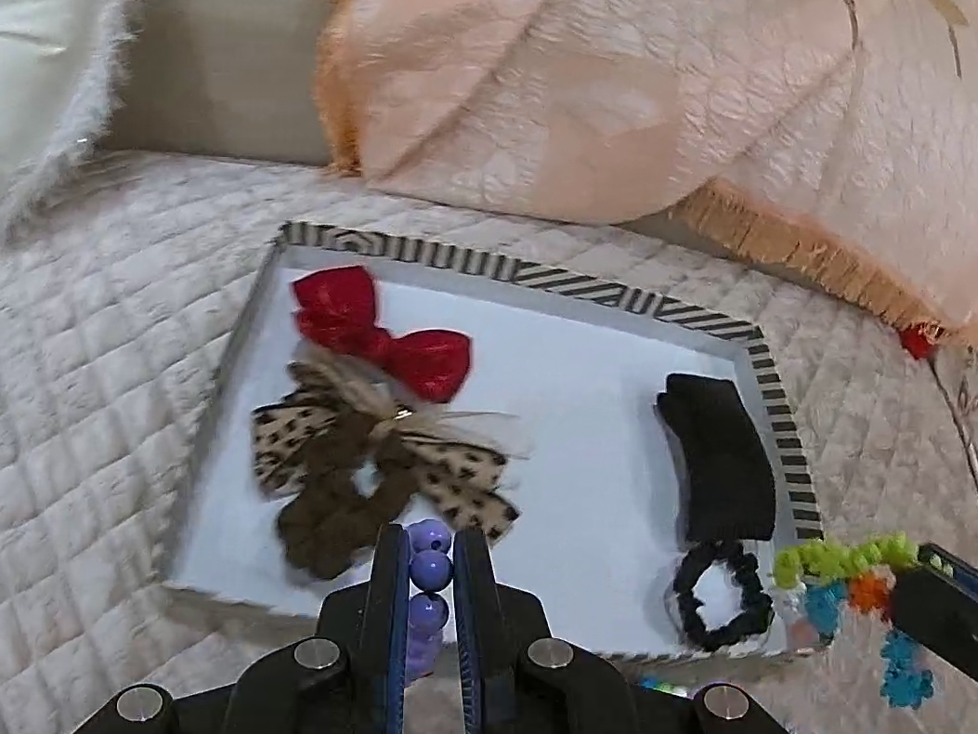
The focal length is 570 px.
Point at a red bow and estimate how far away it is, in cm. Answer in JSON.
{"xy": [338, 302], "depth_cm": 31.0}
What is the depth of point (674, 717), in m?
0.07
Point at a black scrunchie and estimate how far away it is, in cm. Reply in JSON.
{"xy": [756, 612], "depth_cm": 25.6}
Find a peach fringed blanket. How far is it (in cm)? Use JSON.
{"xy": [617, 8], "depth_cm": 31.6}
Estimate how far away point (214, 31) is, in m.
0.37
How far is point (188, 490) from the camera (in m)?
0.23
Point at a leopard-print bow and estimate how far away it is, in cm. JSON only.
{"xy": [457, 474], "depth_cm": 26.0}
